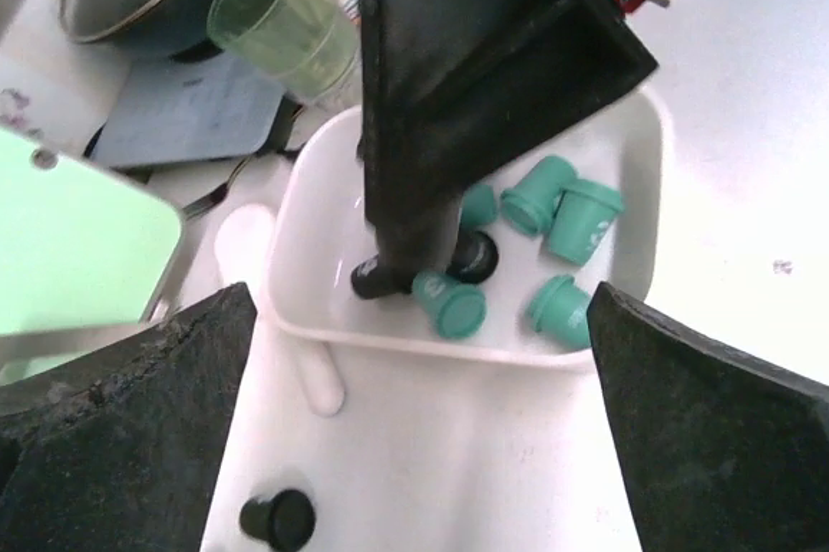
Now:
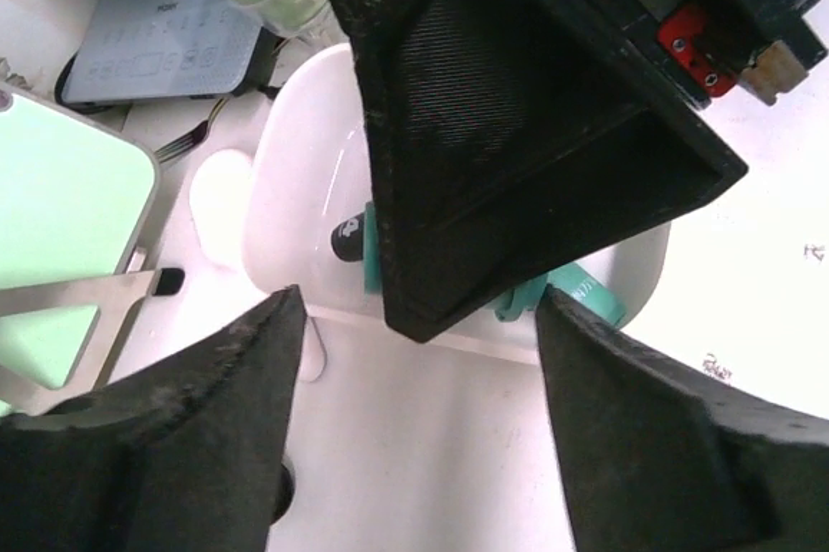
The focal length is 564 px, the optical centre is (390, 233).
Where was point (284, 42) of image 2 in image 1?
[301, 110]
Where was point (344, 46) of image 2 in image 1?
[356, 107]
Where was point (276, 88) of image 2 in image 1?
[293, 150]
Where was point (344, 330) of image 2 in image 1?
[362, 364]
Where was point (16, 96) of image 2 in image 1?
[59, 156]
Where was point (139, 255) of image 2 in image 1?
[163, 305]
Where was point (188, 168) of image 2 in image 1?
[208, 226]
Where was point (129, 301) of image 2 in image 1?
hidden
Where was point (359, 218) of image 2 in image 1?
[376, 258]
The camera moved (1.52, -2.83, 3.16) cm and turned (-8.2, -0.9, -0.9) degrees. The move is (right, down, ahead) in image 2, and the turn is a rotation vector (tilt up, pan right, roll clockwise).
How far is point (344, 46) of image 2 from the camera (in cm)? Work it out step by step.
In image 1: (356, 107)
Lens distortion: small
Corrected for the turn = (356, 107) rotated by (8.2, 0.9, 0.9) degrees = (366, 18)
Disparity in y = 18 - 46 = -28 px
Pixels from centre = 18 - 233 = -215 px
Depth = (focal length * move down - pixels from centre * move ahead) / disparity = (564 * (-2.83) - (-215) * 3.16) / (-28) = (-1596.12 - (-679.4)) / (-28) = -916.72 / (-28) = 32.7 cm
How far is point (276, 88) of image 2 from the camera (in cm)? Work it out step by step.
In image 1: (293, 150)
Lens distortion: small
Corrected for the turn = (293, 150) rotated by (8.2, 0.9, 0.9) degrees = (301, 64)
Disparity in x = 301 - 276 = 25 px
Pixels from centre = 301 - 390 = -89 px
Depth = (focal length * move right - pixels from centre * move ahead) / disparity = (564 * 1.52 - (-89) * 3.16) / 25 = (857.28 - (-281.24)) / 25 = 1138.52 / 25 = 45.5 cm
